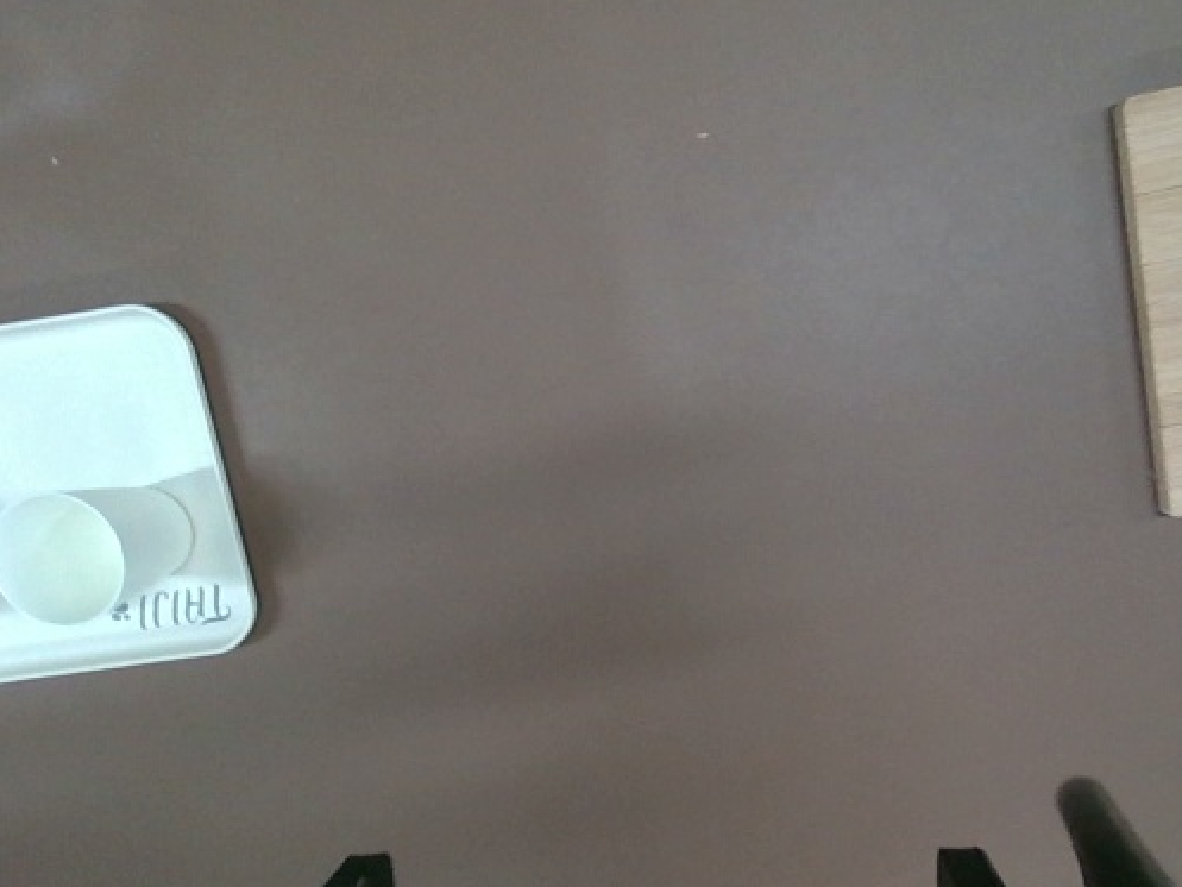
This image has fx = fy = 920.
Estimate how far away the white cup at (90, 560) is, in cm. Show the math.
Real span ~ 7.2 cm
Edge pixels: (86, 493), (94, 616)
Span in the image = sqrt((94 - 86)**2 + (616 - 493)**2) = 123 px
Distance = focal length * real span / span in the image = 920 * 7.2 / 123 = 53.9 cm
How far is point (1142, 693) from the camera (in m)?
0.578
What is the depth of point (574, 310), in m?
0.546
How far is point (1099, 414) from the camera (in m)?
0.546
